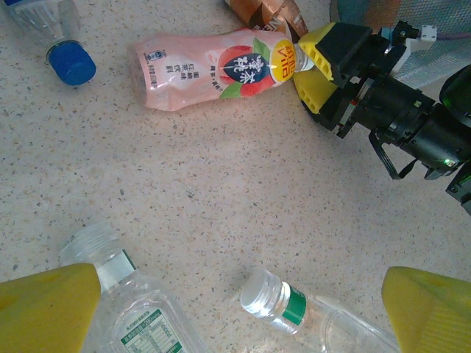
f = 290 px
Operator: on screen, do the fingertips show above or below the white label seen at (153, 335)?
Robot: The fingertips appear above the white label seen at (153, 335) in the camera image.
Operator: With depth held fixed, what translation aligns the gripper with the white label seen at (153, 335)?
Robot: Move the gripper 5.7 centimetres left and 10.9 centimetres down.
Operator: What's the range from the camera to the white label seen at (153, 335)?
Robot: About 19.0 centimetres.
